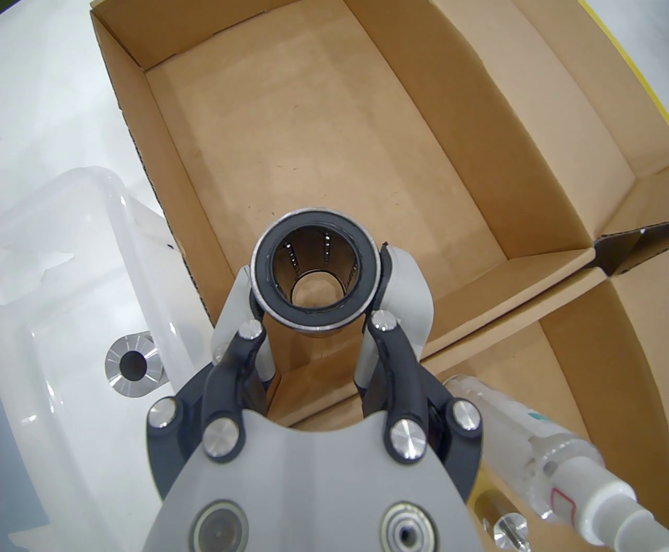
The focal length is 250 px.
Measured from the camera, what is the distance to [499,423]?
0.121 meters

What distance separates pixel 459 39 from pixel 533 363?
236 mm

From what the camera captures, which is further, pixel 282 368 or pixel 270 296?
pixel 282 368

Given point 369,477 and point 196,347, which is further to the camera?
point 196,347

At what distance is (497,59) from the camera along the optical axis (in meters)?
0.149

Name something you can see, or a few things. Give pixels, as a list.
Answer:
- bearing (314, 276)

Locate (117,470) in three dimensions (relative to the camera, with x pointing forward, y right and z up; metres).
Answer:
(0.187, -0.166, -0.165)

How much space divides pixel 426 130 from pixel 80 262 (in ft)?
0.938

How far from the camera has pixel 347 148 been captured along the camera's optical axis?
0.675 feet

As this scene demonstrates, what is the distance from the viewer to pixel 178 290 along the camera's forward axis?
0.121m

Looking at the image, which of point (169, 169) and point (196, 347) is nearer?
point (196, 347)

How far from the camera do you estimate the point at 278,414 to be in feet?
0.424

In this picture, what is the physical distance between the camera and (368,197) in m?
0.201

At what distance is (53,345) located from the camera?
0.199 metres

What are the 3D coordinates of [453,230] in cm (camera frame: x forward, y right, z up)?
(19.6, 10.3, 2.8)

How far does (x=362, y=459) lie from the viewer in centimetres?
5.4

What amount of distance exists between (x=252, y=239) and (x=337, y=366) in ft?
0.378
